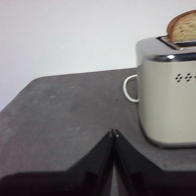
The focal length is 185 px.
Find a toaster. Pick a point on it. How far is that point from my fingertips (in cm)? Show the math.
Where the fingertips would meet: at (113, 135), depth ≈ 13.3 cm
Toaster: at (192, 106), depth ≈ 28.9 cm
Forward = object depth - fingertip depth = 28.9 - 13.3 = 15.6 cm
Right of the fingertips ≈ 12.3 cm
Down from the fingertips ≈ -1.4 cm
Total distance = √(forward² + right² + down²) = √(15.6² + 12.3² + (-1.4)²) = 19.9 cm
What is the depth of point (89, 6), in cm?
68.2
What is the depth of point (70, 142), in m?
0.393
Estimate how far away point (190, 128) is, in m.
0.309
